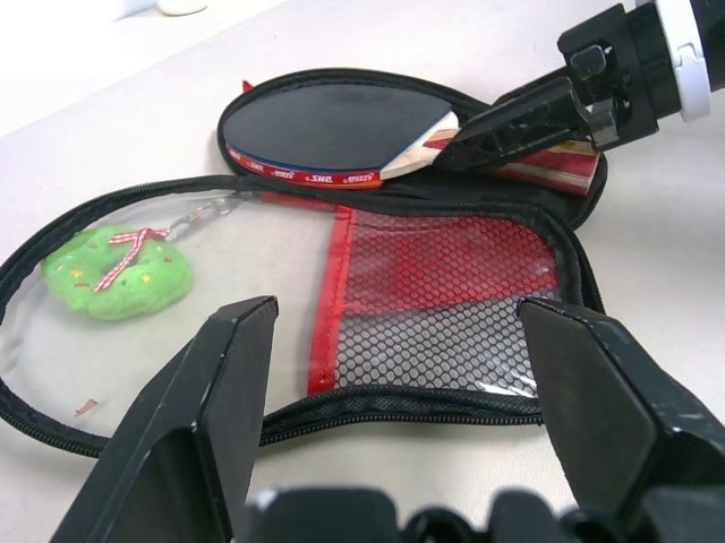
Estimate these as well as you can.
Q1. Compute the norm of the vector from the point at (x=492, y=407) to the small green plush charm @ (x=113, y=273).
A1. Approx. 0.180 m

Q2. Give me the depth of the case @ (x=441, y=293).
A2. Approx. 0.202 m

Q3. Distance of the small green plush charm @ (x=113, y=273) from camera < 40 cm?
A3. Yep

